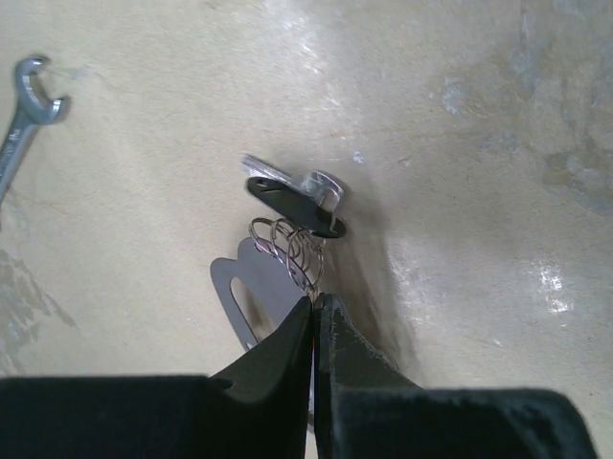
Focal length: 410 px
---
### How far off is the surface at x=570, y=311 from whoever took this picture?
around 14.8 centimeters

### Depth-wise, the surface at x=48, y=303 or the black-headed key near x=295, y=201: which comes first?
the black-headed key near x=295, y=201

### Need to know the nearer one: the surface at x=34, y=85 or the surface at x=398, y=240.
the surface at x=398, y=240

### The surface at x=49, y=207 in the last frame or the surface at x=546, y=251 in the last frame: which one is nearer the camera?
the surface at x=546, y=251 in the last frame

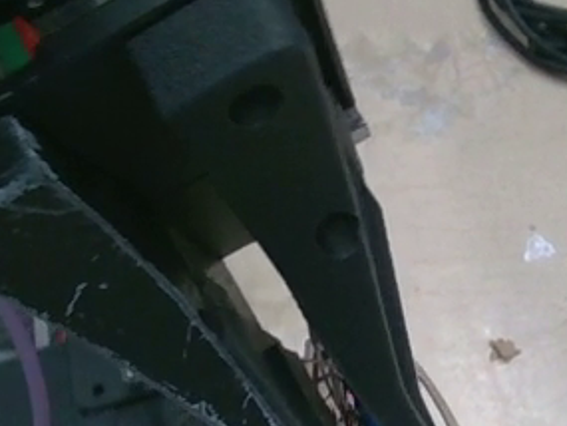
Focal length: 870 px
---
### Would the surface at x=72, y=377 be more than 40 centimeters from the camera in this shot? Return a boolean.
true

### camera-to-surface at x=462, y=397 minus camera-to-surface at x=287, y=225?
around 28.8 centimeters

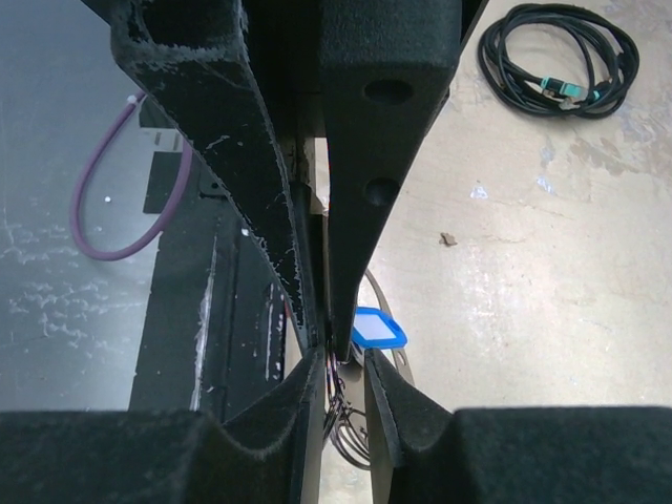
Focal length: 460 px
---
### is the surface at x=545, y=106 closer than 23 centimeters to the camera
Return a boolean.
false

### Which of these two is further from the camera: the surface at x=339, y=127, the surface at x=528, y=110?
the surface at x=528, y=110

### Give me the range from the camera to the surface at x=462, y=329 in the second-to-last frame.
around 44.9 centimeters

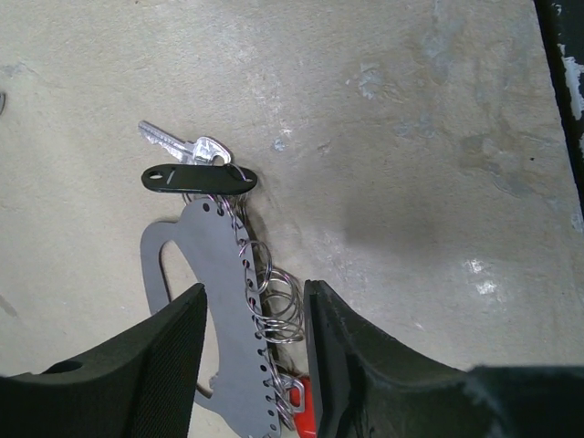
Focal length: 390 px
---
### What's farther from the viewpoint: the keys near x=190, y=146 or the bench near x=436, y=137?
the keys

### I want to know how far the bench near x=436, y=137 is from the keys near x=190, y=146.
around 10.6 centimeters

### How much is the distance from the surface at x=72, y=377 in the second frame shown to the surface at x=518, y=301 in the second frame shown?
around 24.6 centimeters

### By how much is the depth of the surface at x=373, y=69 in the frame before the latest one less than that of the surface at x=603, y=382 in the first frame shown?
8.1 centimeters

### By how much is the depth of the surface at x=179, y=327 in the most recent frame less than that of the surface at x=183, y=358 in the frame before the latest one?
25.9 centimeters

